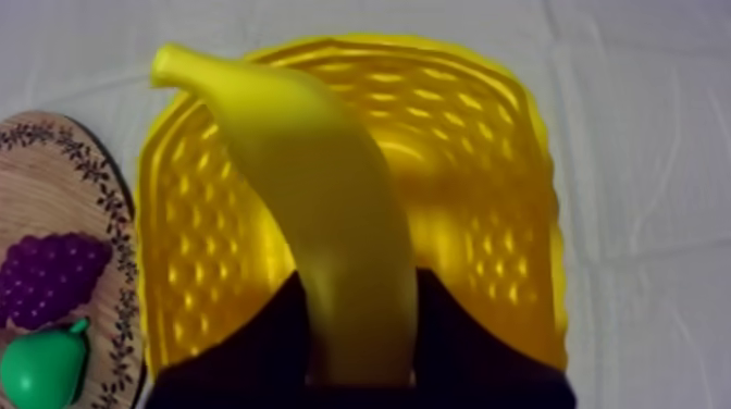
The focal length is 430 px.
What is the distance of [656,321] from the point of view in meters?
0.264

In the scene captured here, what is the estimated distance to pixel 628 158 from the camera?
0.920ft

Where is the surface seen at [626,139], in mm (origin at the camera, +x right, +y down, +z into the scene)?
(191, -51, 282)

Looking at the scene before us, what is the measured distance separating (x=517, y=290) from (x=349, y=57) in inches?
5.57

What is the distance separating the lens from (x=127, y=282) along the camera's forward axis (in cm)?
25.4

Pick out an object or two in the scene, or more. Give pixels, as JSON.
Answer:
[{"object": "plastic banana", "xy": [326, 218]}]

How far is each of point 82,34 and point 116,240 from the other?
0.205 m

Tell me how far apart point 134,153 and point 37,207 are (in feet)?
0.362

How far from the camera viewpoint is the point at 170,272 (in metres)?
0.184

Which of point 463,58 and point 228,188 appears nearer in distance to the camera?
point 463,58

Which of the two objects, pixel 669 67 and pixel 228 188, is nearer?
pixel 228 188

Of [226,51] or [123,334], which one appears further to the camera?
[226,51]

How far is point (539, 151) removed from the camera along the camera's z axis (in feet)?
0.567

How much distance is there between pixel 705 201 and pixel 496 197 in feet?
0.713

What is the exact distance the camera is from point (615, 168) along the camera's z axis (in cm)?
27.9

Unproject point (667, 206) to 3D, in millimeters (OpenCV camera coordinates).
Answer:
(228, 0, 276)

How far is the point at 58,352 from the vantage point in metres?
0.227

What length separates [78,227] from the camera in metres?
0.265
